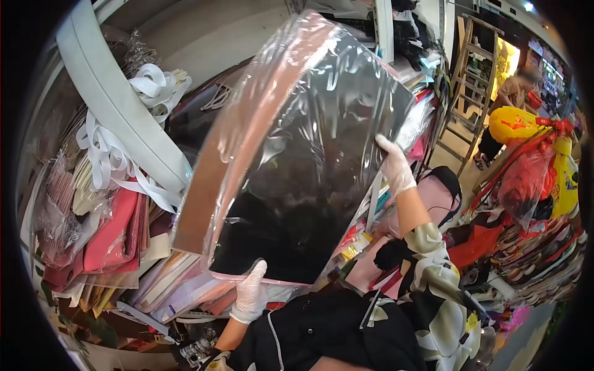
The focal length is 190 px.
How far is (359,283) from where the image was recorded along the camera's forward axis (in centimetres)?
145.4

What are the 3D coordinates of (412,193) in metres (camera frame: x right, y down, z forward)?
(0.248, 0.019, 0.380)

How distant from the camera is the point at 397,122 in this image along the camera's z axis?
41.1cm

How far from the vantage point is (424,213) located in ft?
1.170

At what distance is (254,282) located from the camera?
1.013 feet

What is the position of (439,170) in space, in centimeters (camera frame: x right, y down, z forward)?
(87.9, -9.7, 99.3)

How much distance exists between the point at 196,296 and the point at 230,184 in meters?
0.461

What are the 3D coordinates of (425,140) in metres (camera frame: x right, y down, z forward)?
(0.790, -0.296, 1.026)

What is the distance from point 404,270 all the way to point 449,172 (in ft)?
3.259

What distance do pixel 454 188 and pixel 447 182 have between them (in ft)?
0.209

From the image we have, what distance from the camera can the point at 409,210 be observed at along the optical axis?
368 mm

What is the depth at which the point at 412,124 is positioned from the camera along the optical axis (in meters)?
0.736

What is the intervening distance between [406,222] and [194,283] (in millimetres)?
614

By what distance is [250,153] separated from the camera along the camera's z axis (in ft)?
0.942

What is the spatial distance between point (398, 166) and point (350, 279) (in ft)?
4.562

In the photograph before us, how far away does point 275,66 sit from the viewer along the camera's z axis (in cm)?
27.8

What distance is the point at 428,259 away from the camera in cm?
27.4
